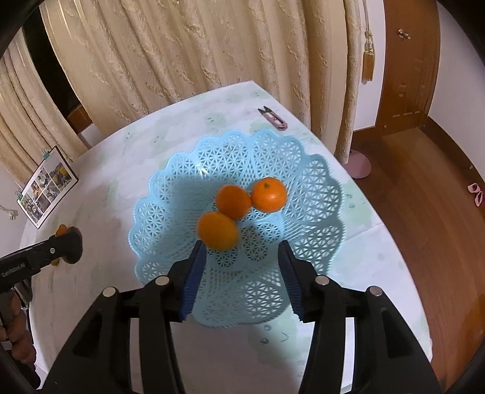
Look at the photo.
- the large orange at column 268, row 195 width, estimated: 37 millimetres.
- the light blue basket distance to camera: 156 millimetres.
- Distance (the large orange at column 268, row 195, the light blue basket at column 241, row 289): 96 millimetres.
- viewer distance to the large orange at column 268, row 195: 189 millimetres.
